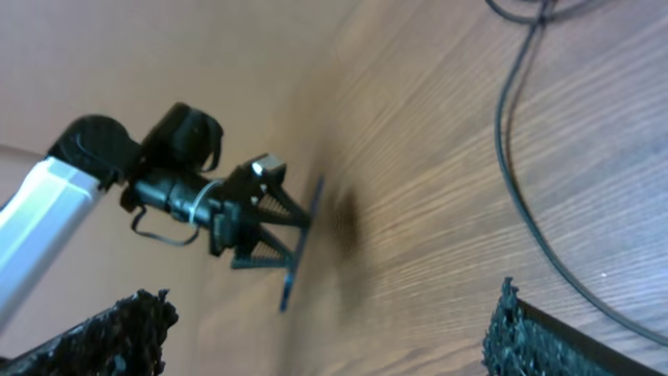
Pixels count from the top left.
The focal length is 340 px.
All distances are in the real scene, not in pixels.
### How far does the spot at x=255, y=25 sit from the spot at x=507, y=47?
Best guess: 458 mm.

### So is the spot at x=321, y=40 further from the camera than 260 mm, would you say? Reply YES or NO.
YES

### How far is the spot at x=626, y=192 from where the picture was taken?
About 206 mm.

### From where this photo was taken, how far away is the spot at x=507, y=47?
Estimated at 300 mm.

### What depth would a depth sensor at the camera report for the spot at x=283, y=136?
It's 718 mm away.

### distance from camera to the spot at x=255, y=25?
Approximately 609 mm.

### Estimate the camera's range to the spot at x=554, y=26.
About 268 mm from the camera.

